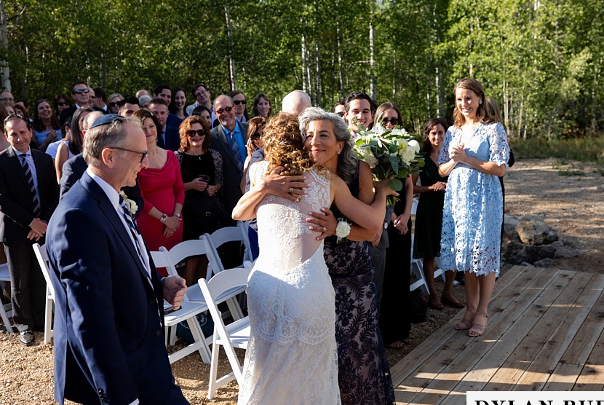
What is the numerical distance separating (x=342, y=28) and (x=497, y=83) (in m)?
6.41

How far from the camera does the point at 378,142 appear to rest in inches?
136

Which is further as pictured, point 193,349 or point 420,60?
point 420,60

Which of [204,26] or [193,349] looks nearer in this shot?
[193,349]

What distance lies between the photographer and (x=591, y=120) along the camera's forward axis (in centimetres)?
2602

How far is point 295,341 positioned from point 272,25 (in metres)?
20.0

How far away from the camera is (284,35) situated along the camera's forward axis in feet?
70.5

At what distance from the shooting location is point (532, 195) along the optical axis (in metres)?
12.9

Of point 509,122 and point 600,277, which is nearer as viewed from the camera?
point 600,277

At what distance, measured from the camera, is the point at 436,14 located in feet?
83.7

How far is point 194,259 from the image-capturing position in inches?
226

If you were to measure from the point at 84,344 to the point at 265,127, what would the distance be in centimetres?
145

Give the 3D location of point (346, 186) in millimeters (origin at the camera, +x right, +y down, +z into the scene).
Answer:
(239, -87, 3242)

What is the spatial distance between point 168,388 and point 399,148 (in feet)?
6.12

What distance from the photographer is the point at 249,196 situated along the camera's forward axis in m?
3.13

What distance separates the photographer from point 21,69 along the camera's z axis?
15391 millimetres

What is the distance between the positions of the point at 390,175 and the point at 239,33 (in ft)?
57.4

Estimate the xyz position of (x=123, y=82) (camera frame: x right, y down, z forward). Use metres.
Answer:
(-5.87, -3.93, 19.73)

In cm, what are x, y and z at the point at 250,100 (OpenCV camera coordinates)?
(-194, -383, 2279)

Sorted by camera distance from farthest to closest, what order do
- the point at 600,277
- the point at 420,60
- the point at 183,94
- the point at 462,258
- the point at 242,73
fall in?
the point at 420,60 → the point at 242,73 → the point at 183,94 → the point at 600,277 → the point at 462,258

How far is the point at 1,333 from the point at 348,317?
3654mm

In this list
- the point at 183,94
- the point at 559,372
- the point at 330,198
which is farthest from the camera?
the point at 183,94

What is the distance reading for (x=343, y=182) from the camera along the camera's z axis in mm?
3232
